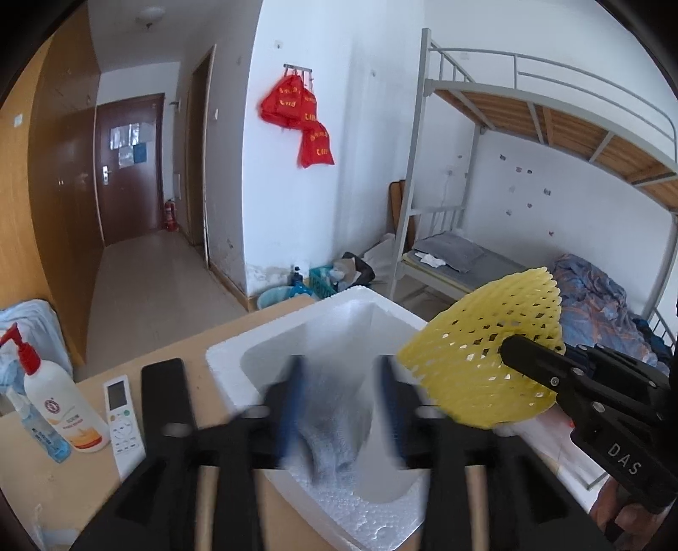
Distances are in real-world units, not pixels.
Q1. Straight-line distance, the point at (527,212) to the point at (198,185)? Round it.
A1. It comes to 3.0 meters.

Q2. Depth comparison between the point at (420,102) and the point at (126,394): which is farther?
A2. The point at (420,102), by depth.

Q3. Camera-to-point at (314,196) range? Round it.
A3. 1.7 meters, roughly.

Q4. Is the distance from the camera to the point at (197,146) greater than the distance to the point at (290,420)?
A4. Yes.

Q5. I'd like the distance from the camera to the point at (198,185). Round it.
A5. 2.2 meters, roughly.

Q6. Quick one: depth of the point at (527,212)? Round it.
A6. Its depth is about 1.6 meters.

